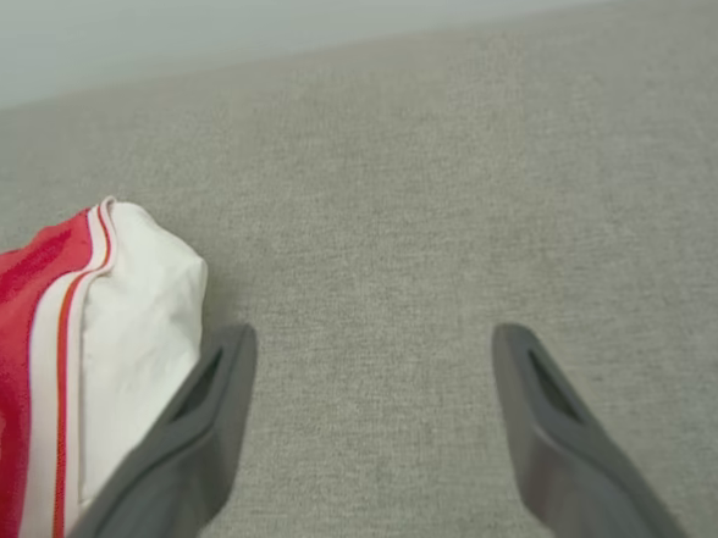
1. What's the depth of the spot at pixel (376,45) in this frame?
39.6 centimeters
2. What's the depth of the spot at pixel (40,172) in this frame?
36.4 centimeters
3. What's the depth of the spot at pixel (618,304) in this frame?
22.0 centimeters
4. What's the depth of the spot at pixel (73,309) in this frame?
22.7 centimeters
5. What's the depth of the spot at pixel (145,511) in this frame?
7.2 centimeters
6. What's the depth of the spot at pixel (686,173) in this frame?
25.5 centimeters
